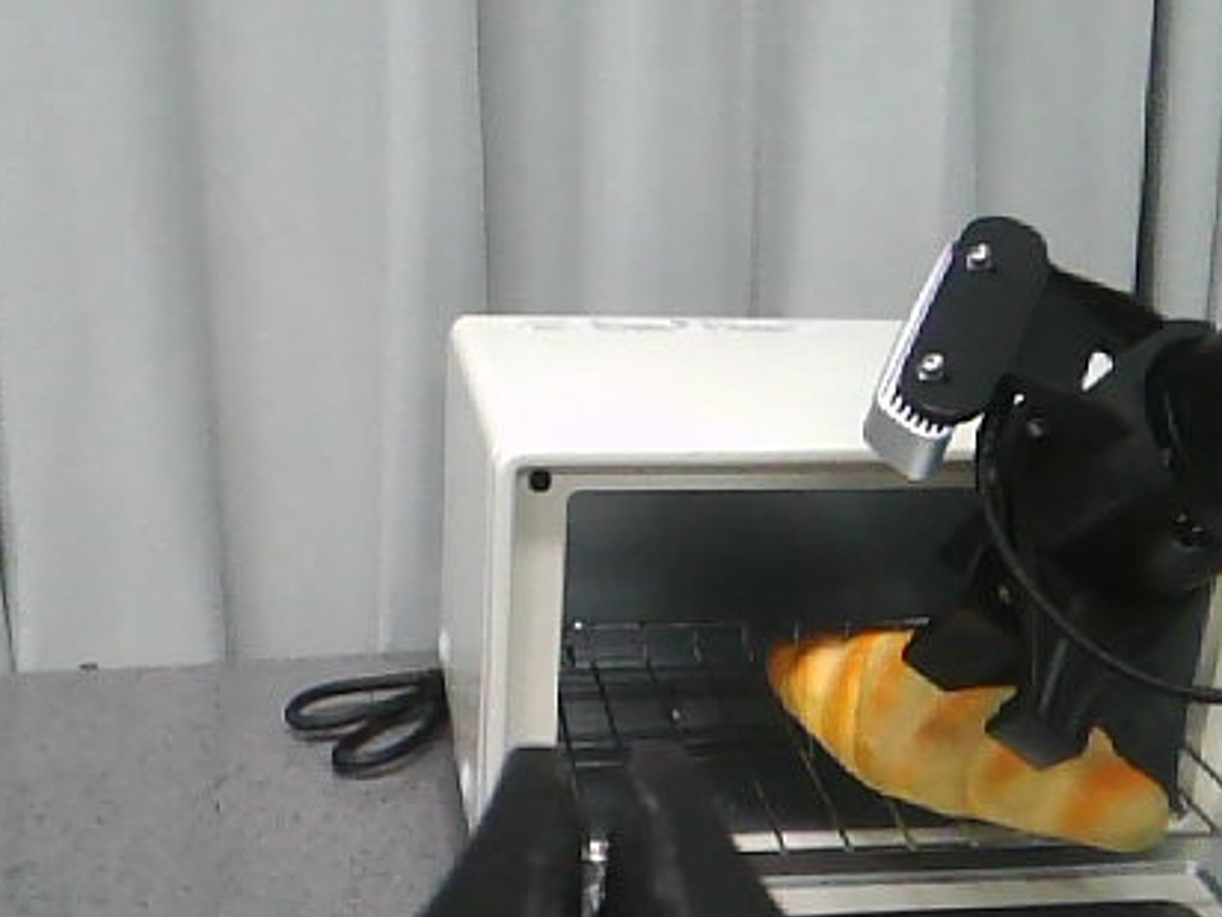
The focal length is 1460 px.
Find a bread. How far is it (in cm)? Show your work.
Pixel: (906, 734)
Edge pixels: (773, 650), (1151, 842)
Size in the image = √((1151 - 773)² + (842 - 650)²) = 424 px
Physical size ≈ 15.3 cm
Distance from the camera = focal length · physical size / size in the image = 1460 · 15.3 / 424 = 52.7 cm
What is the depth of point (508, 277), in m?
0.782
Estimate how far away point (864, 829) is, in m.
0.571
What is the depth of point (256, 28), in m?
0.692
